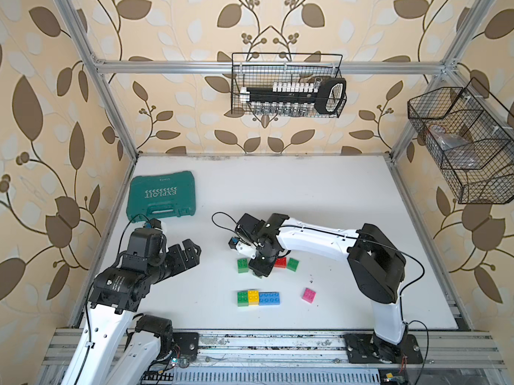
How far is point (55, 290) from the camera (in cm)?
78.5
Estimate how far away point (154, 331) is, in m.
0.647
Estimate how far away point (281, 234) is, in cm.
62.3
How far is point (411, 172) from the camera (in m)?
1.178
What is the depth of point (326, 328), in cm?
79.0
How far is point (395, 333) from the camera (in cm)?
60.9
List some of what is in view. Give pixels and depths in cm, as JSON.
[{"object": "yellow lego brick", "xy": [253, 295], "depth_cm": 81.6}, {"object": "green lego brick front row", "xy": [242, 297], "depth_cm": 81.4}, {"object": "blue lego brick", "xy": [264, 298], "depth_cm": 83.0}, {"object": "green plastic tool case", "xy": [173, 195], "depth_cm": 103.2}, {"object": "aluminium front rail", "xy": [216, 349], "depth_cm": 77.1}, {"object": "pink lego brick", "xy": [308, 295], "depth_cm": 83.0}]
